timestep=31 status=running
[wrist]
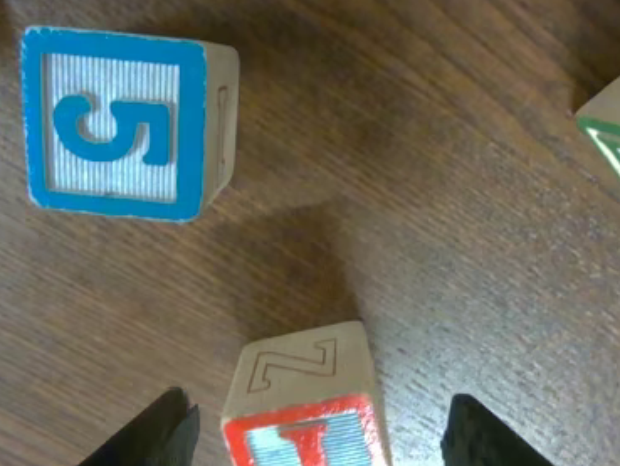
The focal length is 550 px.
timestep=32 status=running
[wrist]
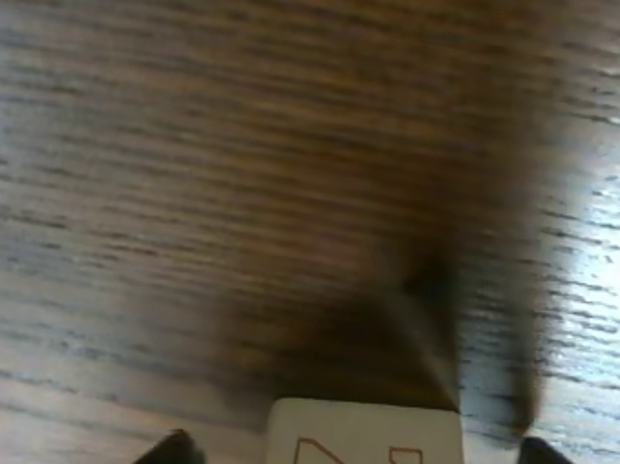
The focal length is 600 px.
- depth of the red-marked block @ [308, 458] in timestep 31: 10.7 centimeters
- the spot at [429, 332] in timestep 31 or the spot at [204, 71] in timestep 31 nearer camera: the spot at [204, 71] in timestep 31
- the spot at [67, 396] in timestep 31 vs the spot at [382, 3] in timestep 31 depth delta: 3.2 centimeters
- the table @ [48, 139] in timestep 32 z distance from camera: 6.8 centimeters
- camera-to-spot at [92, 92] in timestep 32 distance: 6.3 centimeters
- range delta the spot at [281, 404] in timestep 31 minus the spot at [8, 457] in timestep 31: -4.2 centimeters
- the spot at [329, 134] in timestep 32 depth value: 6.3 centimeters
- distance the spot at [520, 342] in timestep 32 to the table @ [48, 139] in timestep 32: 6.4 centimeters
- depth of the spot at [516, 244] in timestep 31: 12.4 centimeters
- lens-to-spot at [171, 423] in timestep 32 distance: 10.3 centimeters
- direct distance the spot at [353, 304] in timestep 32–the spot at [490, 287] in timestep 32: 1.8 centimeters
